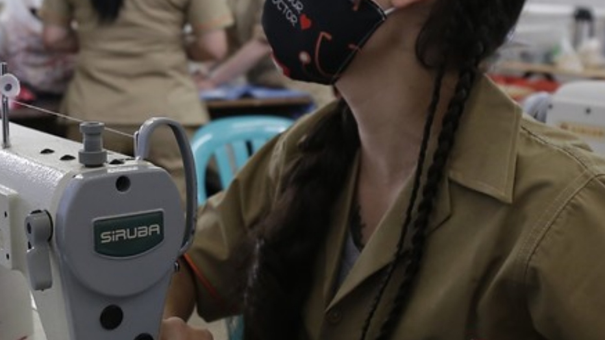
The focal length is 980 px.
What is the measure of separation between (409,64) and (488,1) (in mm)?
126

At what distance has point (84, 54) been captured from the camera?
3.29 m

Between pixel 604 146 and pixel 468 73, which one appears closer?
pixel 468 73

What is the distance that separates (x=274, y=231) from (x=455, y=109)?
0.30 meters

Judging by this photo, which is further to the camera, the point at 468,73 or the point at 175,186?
the point at 468,73

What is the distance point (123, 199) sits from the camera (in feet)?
3.03

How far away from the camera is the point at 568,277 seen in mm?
1047

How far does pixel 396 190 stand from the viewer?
131 cm

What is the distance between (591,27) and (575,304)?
19.7ft

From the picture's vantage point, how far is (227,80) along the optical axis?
4141mm

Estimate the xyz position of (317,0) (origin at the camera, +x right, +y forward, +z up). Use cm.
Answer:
(2, 124, 22)

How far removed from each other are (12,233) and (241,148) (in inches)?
58.8

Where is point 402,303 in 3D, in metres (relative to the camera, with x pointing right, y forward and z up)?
(0.12, 1.19, -0.16)

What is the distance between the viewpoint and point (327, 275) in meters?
1.32

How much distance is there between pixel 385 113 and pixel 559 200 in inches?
11.0

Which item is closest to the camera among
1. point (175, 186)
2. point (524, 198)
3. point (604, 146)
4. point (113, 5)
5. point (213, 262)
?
point (175, 186)

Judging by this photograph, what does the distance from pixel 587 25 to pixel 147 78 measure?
4231 millimetres

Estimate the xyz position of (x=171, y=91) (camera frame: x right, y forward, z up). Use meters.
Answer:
(-0.45, 3.37, 0.27)

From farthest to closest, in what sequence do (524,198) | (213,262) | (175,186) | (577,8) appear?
(577,8) > (213,262) > (524,198) > (175,186)

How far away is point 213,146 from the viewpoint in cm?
241

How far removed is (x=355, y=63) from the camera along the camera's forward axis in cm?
126

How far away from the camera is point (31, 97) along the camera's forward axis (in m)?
3.30
